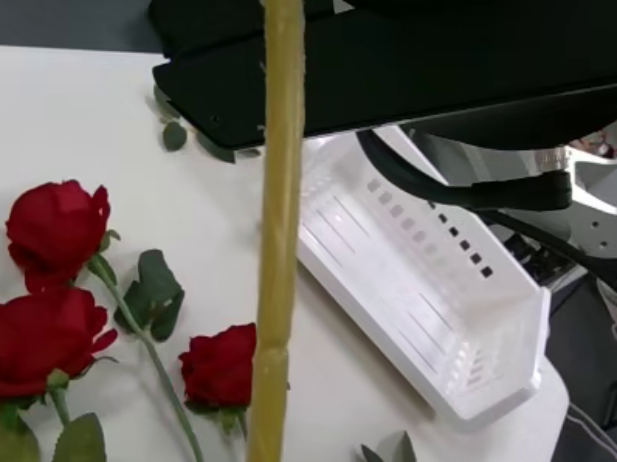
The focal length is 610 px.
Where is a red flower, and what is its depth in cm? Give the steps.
Position in the image: (27, 341)
Endpoints: (28, 295), (48, 375)
Span in pixels = √((48 − 28)² + (375 − 295)²) = 82 px
True span ≈ 5.2 cm
Depth = focal length × true span / span in pixels = 610 × 5.2 / 82 = 38.7 cm
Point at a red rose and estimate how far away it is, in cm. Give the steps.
Position in the image: (50, 234)
Endpoints: (52, 184), (68, 280)
Span in pixels = √((68 − 52)² + (280 − 184)²) = 97 px
True span ≈ 7.2 cm
Depth = focal length × true span / span in pixels = 610 × 7.2 / 97 = 45.3 cm
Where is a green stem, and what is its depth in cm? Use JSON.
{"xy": [93, 265], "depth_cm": 47.3}
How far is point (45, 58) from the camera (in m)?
0.623
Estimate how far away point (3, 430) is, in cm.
37.8
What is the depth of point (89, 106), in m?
0.623
